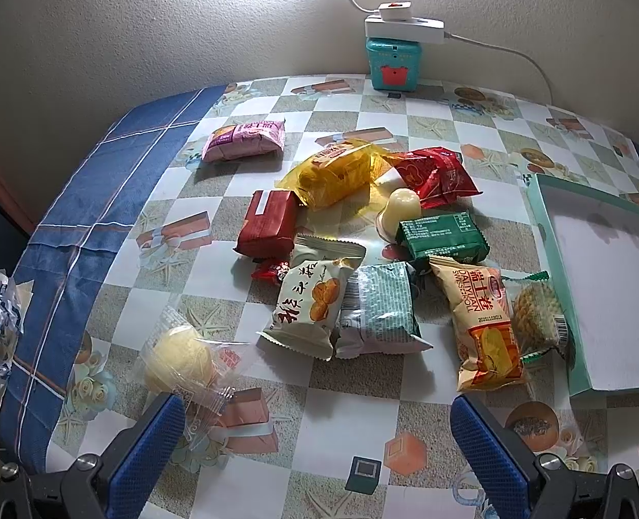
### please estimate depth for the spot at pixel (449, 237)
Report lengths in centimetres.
24.1 centimetres.

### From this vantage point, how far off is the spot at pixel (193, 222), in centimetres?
31.7 centimetres.

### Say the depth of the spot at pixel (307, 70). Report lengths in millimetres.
499 millimetres.

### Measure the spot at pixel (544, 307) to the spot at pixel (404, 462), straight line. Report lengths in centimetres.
15.6 centimetres.

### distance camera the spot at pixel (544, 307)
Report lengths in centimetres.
19.5 centimetres.

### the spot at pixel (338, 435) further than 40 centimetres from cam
No.

